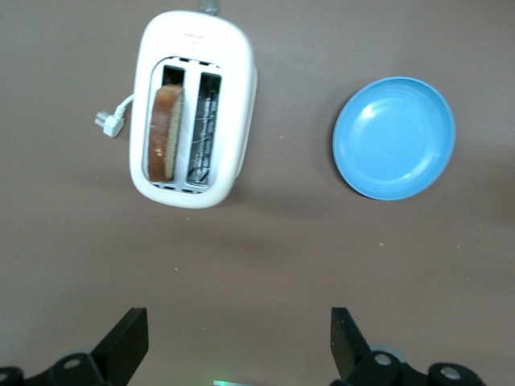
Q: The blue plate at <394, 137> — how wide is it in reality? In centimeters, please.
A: 19.7 centimeters
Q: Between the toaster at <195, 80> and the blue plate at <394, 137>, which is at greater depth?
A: The blue plate
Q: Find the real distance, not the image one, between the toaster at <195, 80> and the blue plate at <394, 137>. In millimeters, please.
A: 342 millimeters
